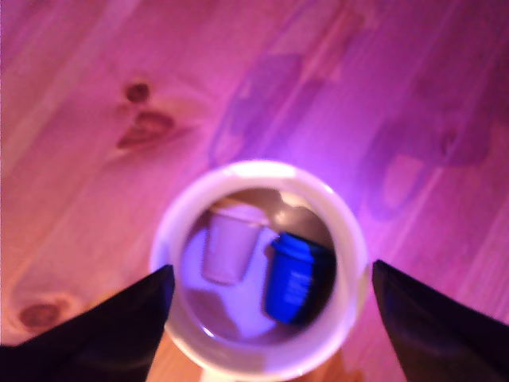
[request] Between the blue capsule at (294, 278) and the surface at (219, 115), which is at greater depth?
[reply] The surface at (219, 115).
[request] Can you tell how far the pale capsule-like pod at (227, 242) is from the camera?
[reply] 0.194 m.
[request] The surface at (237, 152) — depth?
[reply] 0.237 m.
